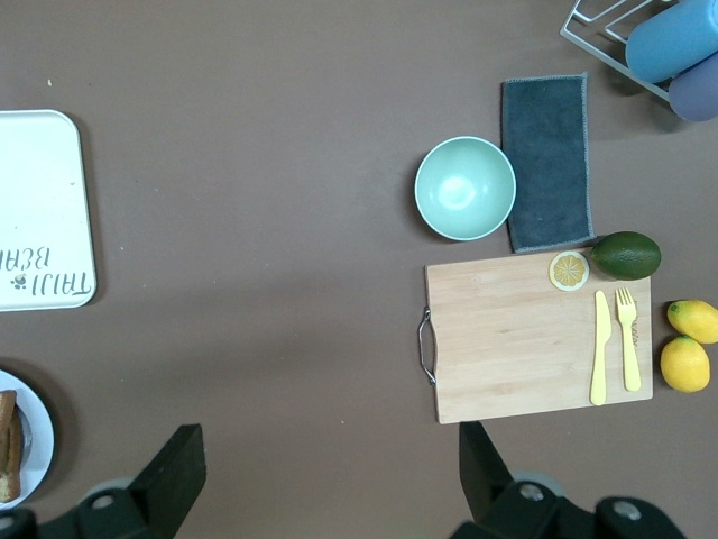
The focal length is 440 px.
(1) Depth of the cutting board at (x=512, y=343) from the viewer?
Solution: 62.9 cm
(2) Looking at this photo, what's the depth of the spot at pixel (x=682, y=290)?
Solution: 64.0 cm
(3) Depth to the spot at pixel (x=522, y=88), please.
Solution: 59.6 cm
(4) Work out how far the spot at pixel (x=491, y=112) is from the camera's viewpoint.
Solution: 60.2 cm
